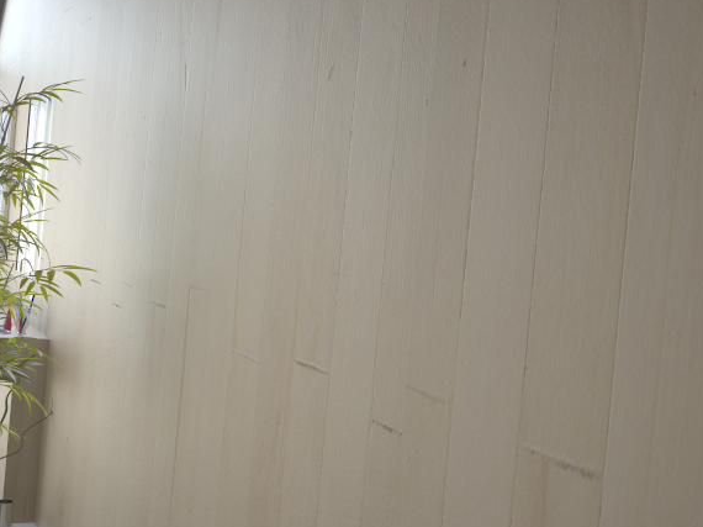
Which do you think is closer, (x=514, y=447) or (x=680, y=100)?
(x=680, y=100)

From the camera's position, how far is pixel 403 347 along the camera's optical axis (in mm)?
1844

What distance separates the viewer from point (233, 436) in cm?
254

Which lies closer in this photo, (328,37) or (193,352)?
(328,37)

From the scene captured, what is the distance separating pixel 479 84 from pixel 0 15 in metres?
5.50

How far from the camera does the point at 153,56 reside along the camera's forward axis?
11.1 ft

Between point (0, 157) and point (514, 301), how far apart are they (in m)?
2.04

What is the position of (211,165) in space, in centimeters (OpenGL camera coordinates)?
(-36, 25, -281)

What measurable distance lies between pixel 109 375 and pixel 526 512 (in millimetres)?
2355

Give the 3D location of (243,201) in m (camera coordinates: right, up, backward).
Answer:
(-0.26, 0.15, -2.58)

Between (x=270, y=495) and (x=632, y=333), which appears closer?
(x=632, y=333)

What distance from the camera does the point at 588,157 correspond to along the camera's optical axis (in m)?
1.43

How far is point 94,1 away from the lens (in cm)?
422

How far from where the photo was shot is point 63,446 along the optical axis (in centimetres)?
418

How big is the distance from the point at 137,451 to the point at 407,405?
1.64m

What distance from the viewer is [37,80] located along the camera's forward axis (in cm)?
526

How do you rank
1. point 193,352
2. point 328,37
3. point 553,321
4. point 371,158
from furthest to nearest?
1. point 193,352
2. point 328,37
3. point 371,158
4. point 553,321

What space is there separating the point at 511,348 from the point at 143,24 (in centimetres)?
234

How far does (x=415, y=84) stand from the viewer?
1.86 m

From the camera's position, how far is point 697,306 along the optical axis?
4.08ft

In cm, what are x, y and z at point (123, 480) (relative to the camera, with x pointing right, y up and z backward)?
(-70, -67, -337)

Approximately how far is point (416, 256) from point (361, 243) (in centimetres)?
21

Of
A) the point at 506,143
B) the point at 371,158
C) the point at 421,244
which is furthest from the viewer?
the point at 371,158
